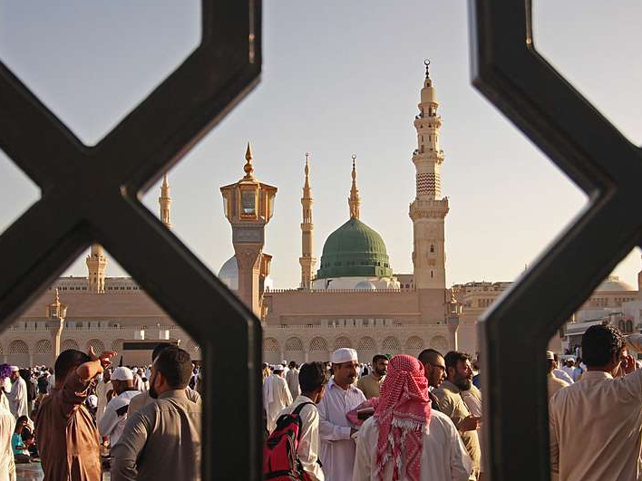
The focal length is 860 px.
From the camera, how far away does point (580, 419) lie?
2.69 meters

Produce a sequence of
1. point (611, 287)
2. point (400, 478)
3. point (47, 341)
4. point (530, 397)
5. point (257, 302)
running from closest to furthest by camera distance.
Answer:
point (530, 397)
point (400, 478)
point (257, 302)
point (47, 341)
point (611, 287)

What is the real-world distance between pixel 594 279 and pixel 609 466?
2.29 meters

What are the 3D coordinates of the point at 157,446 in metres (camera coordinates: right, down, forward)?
(-0.51, 0.64, 2.66)

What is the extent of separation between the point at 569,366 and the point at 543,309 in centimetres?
1575

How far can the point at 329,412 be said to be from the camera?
4911 millimetres

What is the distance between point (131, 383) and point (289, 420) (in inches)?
148

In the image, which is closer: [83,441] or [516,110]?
[516,110]

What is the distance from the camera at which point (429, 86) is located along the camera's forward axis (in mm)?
38503

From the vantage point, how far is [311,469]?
399cm

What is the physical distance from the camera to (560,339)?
4024 centimetres

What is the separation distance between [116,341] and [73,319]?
382cm

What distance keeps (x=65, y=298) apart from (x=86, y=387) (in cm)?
4124

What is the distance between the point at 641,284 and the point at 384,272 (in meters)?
14.0

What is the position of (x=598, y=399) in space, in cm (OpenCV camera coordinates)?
(86, 50, 264)

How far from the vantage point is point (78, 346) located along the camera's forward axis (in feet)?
129

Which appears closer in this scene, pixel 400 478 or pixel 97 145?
pixel 97 145

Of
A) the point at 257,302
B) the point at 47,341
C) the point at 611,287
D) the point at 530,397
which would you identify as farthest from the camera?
the point at 611,287

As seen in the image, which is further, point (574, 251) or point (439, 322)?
point (439, 322)

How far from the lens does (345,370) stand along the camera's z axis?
4.76 meters

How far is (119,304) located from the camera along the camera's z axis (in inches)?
1695

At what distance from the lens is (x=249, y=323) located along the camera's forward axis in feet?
1.87

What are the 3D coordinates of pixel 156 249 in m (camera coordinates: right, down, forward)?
(-0.11, 0.01, 0.57)
